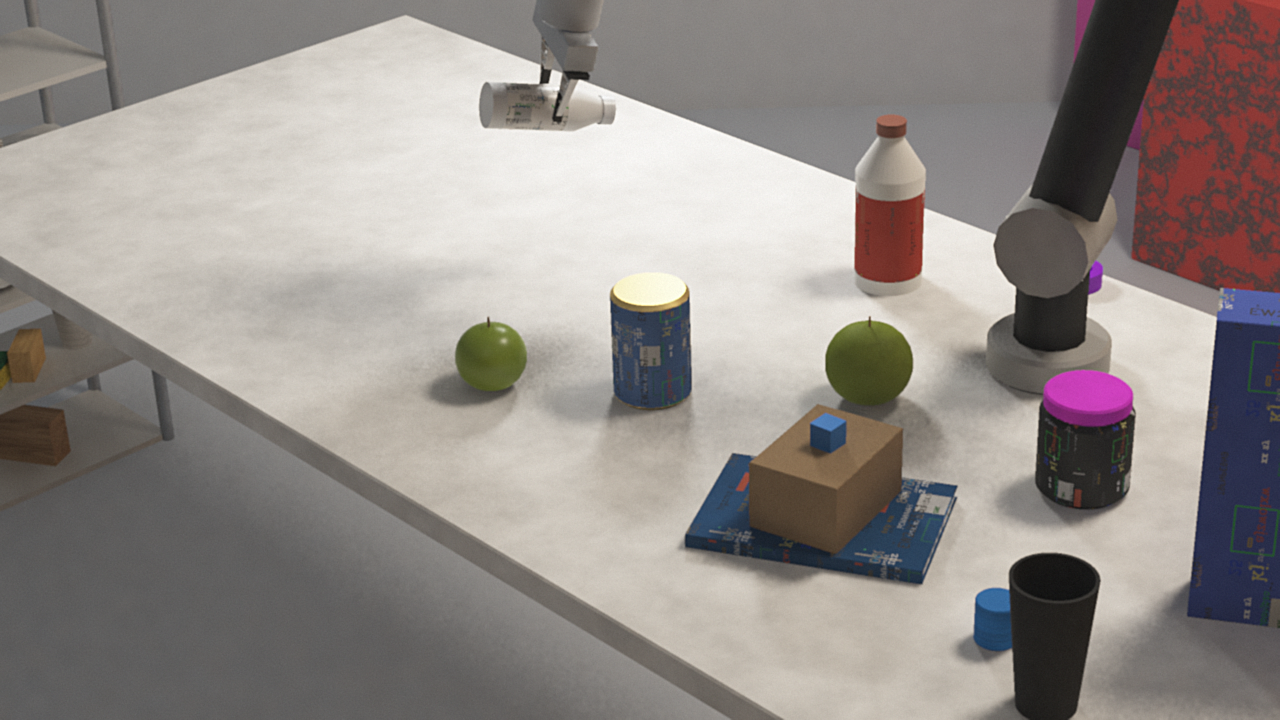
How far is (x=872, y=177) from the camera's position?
2.277 m

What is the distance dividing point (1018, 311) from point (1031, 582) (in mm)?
493

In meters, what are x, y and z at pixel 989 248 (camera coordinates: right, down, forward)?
(0.367, -0.117, 2.419)

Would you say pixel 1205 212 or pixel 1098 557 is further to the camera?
pixel 1205 212

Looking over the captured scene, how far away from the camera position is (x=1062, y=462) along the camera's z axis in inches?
76.63

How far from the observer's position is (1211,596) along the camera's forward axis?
71.18 inches

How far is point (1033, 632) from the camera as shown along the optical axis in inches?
65.65

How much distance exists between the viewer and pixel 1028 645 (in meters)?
1.677

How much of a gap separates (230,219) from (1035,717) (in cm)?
119.5

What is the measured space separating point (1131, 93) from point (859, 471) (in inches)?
16.62

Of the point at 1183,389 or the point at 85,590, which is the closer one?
the point at 1183,389

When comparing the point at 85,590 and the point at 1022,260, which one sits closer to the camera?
the point at 1022,260

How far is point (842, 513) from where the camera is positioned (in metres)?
1.884

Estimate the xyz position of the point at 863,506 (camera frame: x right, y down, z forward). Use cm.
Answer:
(18.6, 12.2, 191.7)

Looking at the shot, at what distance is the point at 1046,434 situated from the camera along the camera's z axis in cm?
195.1

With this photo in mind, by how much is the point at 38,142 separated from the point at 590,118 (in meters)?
0.805

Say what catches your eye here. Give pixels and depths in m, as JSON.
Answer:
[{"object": "bottle", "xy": [889, 213], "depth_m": 2.285}, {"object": "box", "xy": [825, 482], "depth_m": 1.874}]

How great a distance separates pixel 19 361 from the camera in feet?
11.264
